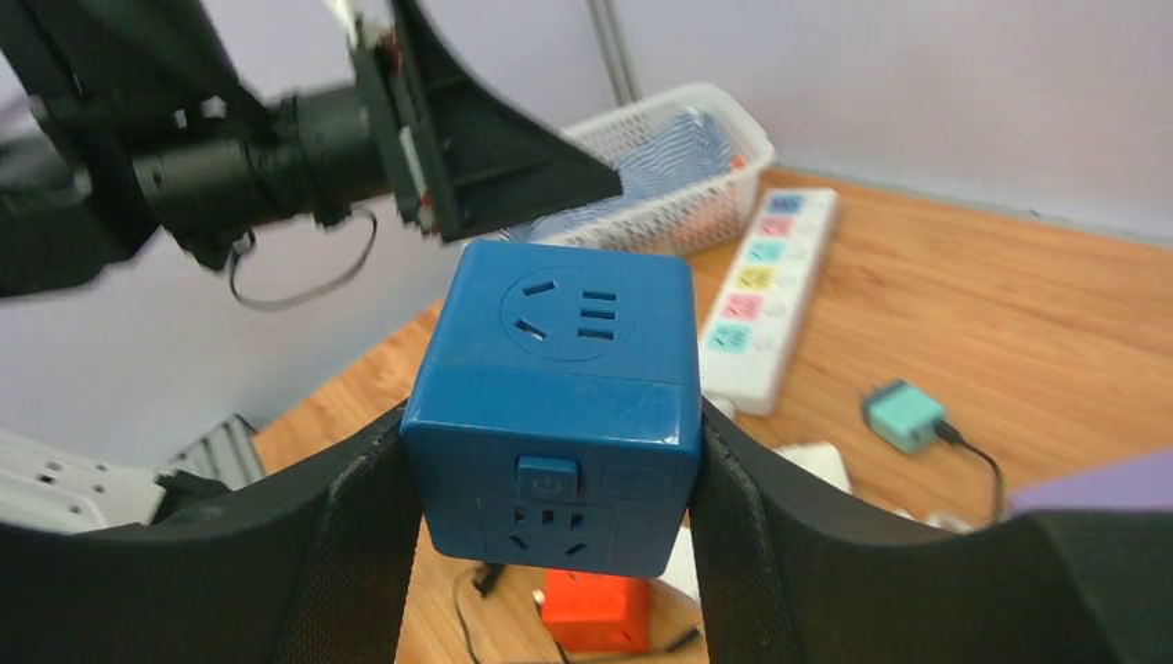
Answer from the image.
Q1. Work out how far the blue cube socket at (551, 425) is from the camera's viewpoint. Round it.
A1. It's about 11cm away.

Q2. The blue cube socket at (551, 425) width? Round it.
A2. Somewhere near 6cm.

